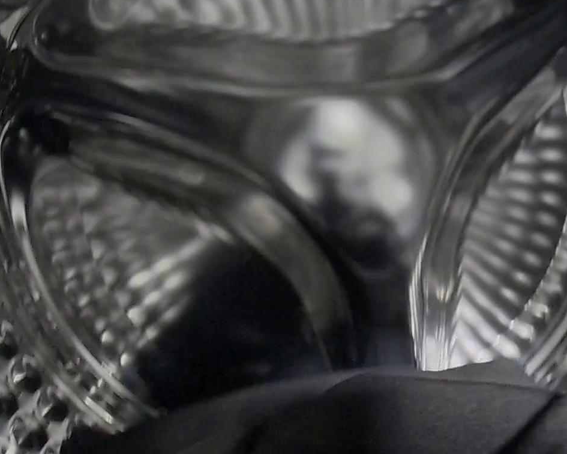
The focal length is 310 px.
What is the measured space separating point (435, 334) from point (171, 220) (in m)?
0.171

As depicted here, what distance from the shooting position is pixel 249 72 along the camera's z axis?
158 mm

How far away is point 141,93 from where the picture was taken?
6.65 inches

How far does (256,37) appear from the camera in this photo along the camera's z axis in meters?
0.155

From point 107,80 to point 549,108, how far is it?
286mm

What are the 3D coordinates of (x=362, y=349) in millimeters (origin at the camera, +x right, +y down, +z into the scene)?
(46, 74, 174)

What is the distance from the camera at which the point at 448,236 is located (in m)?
0.158

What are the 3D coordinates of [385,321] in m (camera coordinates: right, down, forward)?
(0.058, 0.055, 0.170)

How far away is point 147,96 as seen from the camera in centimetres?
16.9

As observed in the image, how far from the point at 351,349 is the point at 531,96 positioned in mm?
204

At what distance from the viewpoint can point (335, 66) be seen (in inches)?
5.74

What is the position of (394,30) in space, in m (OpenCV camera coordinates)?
(0.052, -0.106, 0.146)

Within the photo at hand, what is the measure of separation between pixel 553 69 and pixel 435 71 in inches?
4.22

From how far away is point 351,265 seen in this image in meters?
0.161

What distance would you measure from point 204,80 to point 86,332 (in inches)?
6.10

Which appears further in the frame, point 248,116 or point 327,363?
point 327,363

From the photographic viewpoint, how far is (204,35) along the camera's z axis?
161mm

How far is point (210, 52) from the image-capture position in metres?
0.162

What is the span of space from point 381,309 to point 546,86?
0.195 metres
